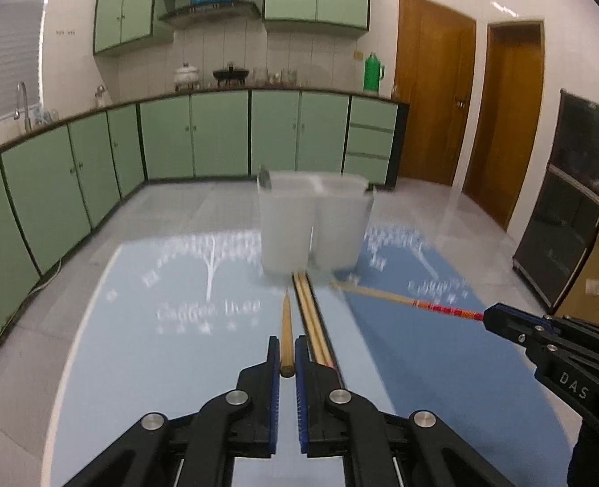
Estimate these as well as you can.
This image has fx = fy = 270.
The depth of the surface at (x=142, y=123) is 181 cm.
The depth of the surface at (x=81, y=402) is 17 cm.
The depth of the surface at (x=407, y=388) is 23 cm.
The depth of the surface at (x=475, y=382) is 23 cm.
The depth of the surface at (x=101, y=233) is 140 cm.
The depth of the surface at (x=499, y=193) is 206 cm.
